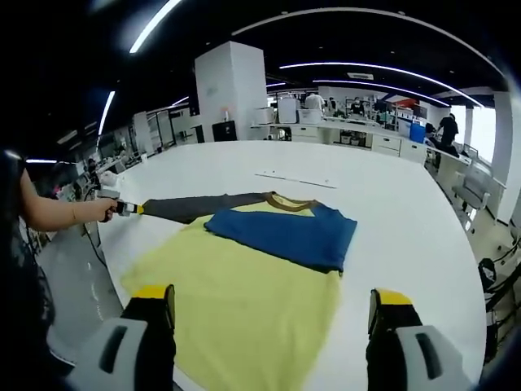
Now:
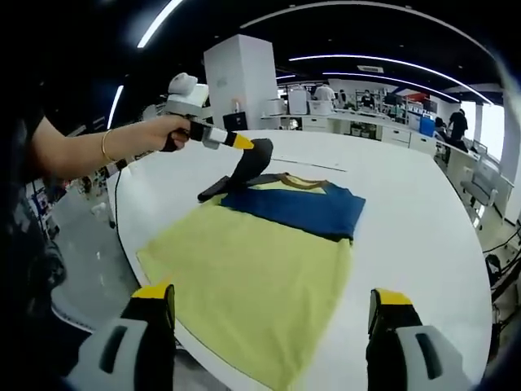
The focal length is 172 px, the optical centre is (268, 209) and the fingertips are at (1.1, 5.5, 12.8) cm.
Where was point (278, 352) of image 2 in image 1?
[265, 389]
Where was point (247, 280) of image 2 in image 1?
[231, 316]
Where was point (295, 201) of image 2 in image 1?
[282, 226]
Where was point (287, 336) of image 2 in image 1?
[274, 375]
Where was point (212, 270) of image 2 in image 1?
[195, 303]
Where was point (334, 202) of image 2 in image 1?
[323, 226]
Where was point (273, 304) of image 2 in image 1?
[259, 342]
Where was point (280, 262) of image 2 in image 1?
[265, 297]
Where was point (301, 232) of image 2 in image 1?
[288, 263]
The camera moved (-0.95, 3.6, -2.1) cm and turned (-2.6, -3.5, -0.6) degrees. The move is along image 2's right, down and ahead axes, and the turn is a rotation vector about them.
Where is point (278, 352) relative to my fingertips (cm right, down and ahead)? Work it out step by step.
In image 1: (265, 389)
Lens distortion: too large to triangulate
Estimated depth ≈ 13.9 cm
Right of the camera ≈ 1.0 cm
Down from the camera ≈ 15.6 cm
From the fingertips = (right, down, depth) - fingertips = (1.0, 15.6, 13.9) - (1.1, 5.5, 12.8) = (-0.1, 10.1, 1.1) cm
Between the fingers? no
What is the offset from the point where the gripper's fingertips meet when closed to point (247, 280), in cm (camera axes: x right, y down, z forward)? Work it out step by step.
In image 1: (231, 316)
Lens distortion: too large to triangulate
Estimated depth ≈ 22.7 cm
Right of the camera ≈ -3.1 cm
Down from the camera ≈ 10.0 cm
From the fingertips = (right, down, depth) - fingertips = (-3.1, 10.0, 22.7) - (1.1, 5.5, 12.8) = (-4.2, 4.5, 9.9) cm
Between the fingers? no
